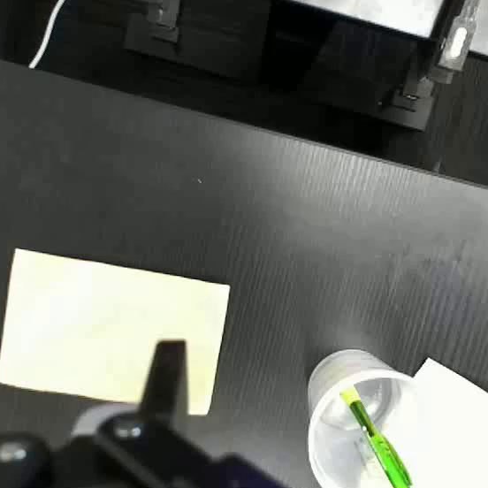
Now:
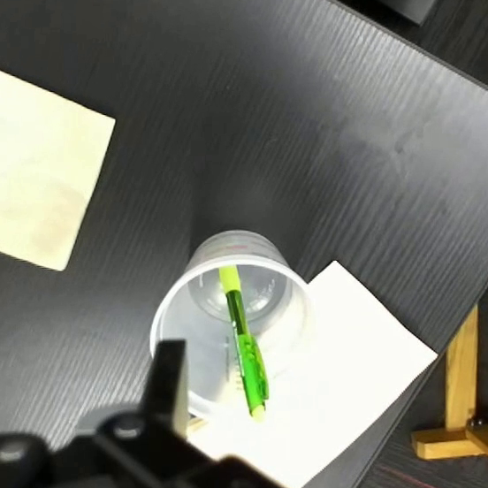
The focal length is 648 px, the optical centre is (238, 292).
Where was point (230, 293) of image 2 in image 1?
[352, 404]
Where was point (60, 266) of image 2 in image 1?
[204, 411]
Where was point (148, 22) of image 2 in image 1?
[240, 208]
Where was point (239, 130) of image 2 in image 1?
[326, 271]
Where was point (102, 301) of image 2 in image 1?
[242, 433]
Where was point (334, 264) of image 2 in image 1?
[428, 360]
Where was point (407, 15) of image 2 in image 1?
[410, 125]
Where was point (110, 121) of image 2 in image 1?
[225, 288]
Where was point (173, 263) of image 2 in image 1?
[294, 388]
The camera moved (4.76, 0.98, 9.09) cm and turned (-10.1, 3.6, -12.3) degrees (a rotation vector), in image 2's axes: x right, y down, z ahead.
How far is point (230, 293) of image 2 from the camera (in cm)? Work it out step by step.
In image 1: (352, 404)
Lens distortion: small
With the camera's turn undone = (352, 404) rotated by (10.1, -3.6, 12.3) degrees = (295, 306)
Parallax in x = 295 - 230 = 65 px
Pixels from centre = 295 - 238 = 57 px
Depth = (focal length * move right - pixels from centre * move ahead) / parallax = (648 * 4.76 - 57 * 9.09) / 65 = (3084.48 - 518.13) / 65 = 2566.35 / 65 = 39.5 cm
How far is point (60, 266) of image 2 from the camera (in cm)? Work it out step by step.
In image 1: (204, 411)
Lens distortion: small
With the camera's turn undone = (204, 411) rotated by (10.1, -3.6, 12.3) degrees = (152, 282)
Parallax in x = 152 - 60 = 92 px
Pixels from centre = 152 - 238 = -86 px
Depth = (focal length * move right - pixels from centre * move ahead) / parallax = (648 * 4.76 - (-86) * 9.09) / 92 = (3084.48 - (-781.74)) / 92 = 3866.22 / 92 = 42.0 cm
